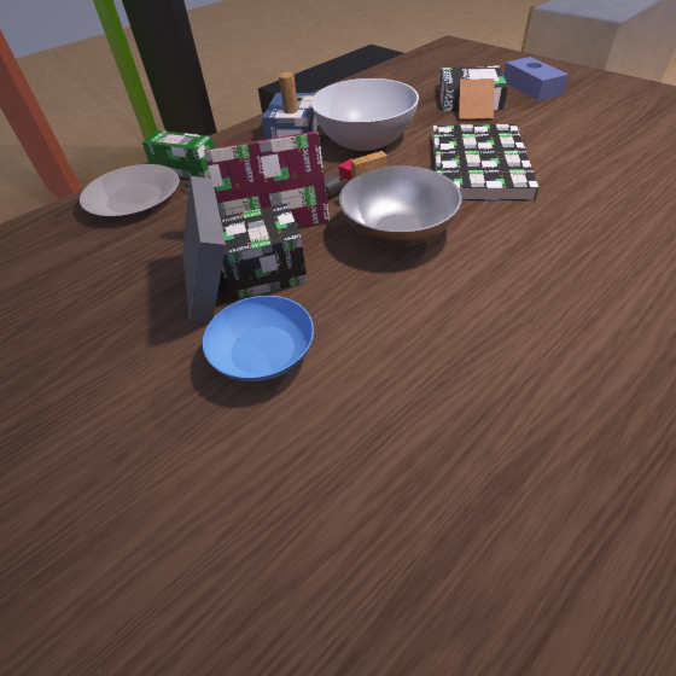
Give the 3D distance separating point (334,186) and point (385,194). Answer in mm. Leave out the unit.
79
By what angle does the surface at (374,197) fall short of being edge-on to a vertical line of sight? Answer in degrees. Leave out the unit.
41
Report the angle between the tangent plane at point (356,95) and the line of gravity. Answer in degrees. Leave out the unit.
23
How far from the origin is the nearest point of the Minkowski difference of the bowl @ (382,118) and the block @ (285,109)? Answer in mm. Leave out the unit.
11
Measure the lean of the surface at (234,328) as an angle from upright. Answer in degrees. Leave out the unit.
54
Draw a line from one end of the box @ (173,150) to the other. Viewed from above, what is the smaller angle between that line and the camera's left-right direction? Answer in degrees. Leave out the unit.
20
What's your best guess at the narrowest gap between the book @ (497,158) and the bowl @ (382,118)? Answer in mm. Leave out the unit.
42
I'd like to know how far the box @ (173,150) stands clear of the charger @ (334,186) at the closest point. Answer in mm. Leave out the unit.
195
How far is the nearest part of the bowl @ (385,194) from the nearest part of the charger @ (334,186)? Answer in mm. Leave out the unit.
53
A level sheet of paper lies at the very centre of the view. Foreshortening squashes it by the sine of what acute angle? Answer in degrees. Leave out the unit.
48
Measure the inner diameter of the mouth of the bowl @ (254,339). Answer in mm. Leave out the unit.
113
